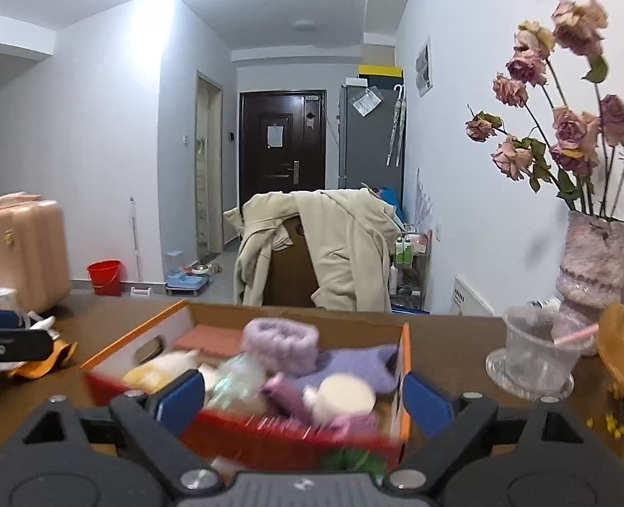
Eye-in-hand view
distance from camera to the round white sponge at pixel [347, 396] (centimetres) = 33.8
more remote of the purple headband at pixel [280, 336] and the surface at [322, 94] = surface at [322, 94]
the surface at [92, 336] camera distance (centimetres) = 52.0
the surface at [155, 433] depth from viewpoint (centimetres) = 6.5
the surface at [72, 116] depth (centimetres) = 251.8
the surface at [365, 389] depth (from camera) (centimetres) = 35.6
